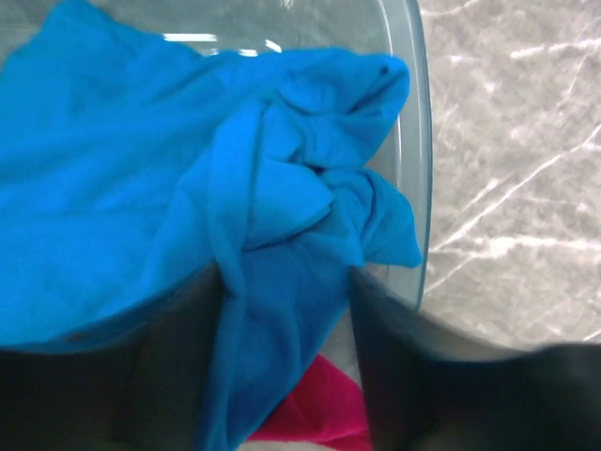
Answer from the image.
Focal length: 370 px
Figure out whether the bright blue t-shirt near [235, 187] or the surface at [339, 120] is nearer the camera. bright blue t-shirt near [235, 187]
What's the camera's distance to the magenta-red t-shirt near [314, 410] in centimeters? 15.2
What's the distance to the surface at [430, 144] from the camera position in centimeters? 24.7
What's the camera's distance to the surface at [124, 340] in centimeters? 7.2
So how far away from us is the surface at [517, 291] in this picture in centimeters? 26.2
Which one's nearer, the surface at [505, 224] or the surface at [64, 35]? surface at [64, 35]
